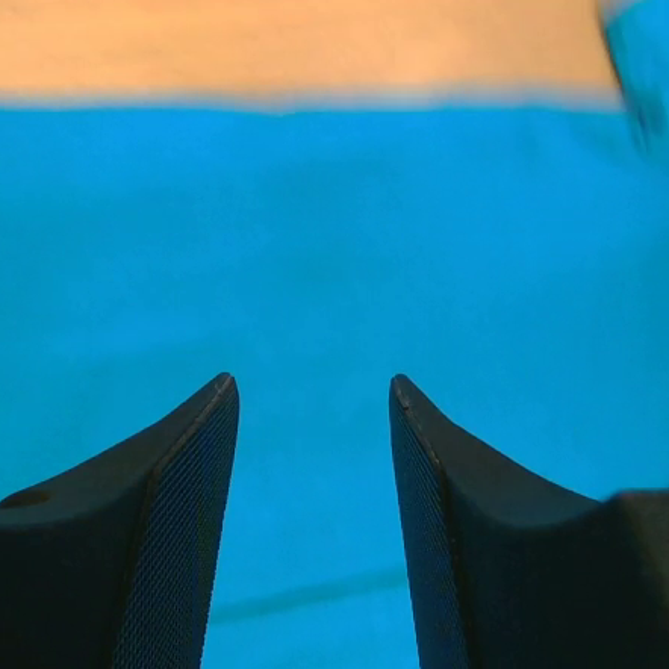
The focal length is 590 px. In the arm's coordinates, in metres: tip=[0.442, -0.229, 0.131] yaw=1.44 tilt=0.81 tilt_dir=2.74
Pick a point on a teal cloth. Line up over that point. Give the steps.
Teal cloth: at (565, 267)
Where the gripper would land: (250, 330)
Error right in the image ≈ 0.154 m
Error up in the image ≈ 0.027 m
Image right, in the arm's axes = (cos(yaw), sin(yaw)) = (cos(1.44), sin(1.44)) = (0.130, 0.991)
Image up, in the arm's axes = (-sin(yaw), cos(yaw)) = (-0.991, 0.130)
Move = error right × image right + error up × image up = 0.154 × (0.130, 0.991) + 0.027 × (-0.991, 0.130) = (-0.007, 0.156) m
Target = tip + move = (0.442, -0.229) + (-0.007, 0.156) = (0.435, -0.073) m
Length of the move = √((-0.007)² + 0.156²) = 0.156 m
Lined up before moving (within 0.02 m)? 0.156 ≥ 0.02, so no
